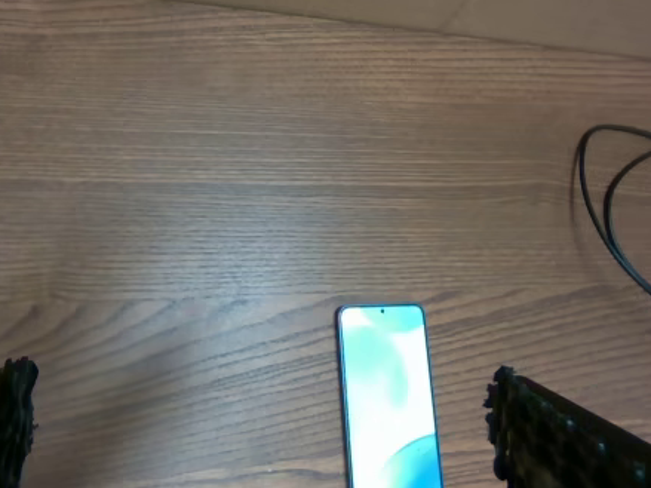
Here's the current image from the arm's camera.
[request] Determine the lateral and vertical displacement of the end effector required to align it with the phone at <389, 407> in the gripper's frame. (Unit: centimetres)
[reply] right 9.5 cm, down 21.7 cm
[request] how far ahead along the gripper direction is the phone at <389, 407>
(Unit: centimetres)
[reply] 20.1 cm
